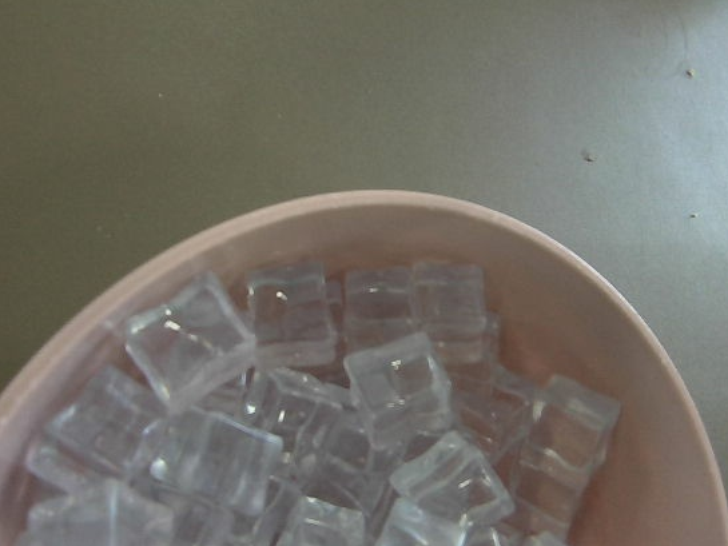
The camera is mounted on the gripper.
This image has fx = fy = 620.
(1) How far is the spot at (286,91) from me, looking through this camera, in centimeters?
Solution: It's roughly 24.4 centimeters from the lens.
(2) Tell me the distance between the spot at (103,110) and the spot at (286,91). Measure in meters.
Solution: approx 0.070 meters
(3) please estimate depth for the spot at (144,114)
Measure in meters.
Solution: Maybe 0.219 meters.
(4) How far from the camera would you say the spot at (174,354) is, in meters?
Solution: 0.143 meters or so.
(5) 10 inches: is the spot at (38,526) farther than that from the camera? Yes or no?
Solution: no
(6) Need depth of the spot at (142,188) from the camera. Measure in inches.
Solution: Somewhere near 8.5 inches.
